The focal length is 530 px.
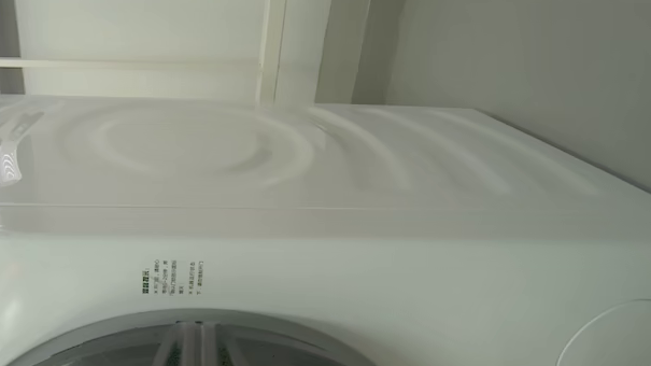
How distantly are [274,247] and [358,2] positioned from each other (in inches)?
36.93

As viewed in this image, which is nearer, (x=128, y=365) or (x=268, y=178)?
(x=128, y=365)

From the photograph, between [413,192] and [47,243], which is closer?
[47,243]

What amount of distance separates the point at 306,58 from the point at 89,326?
1103 millimetres

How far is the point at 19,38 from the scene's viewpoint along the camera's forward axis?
3.884ft

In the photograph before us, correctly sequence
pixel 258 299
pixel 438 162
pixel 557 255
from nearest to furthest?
pixel 258 299, pixel 557 255, pixel 438 162

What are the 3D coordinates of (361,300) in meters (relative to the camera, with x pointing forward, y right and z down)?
(0.435, 0.029, 0.094)

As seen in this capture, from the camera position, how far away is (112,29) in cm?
124.0

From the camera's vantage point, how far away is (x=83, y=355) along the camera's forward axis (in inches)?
13.94

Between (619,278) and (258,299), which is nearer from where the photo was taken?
(258,299)

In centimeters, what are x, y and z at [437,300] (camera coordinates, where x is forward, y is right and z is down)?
(45.5, 9.0, 9.7)

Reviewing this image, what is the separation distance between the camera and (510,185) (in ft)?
1.964

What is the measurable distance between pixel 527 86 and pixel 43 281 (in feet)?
2.303

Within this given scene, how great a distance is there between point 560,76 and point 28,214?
0.668 m

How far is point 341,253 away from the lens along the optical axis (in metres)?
0.418

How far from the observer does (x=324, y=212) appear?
46.2 centimetres

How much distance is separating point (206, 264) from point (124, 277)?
0.208 ft

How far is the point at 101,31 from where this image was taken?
1.235 metres

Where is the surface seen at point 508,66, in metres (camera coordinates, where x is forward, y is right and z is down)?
(0.885, 0.249, -0.158)

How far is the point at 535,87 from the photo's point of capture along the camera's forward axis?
823mm

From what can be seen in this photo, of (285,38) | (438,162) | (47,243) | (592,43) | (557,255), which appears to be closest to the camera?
(47,243)

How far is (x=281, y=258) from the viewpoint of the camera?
40.4 centimetres

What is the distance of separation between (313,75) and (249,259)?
106.6 cm
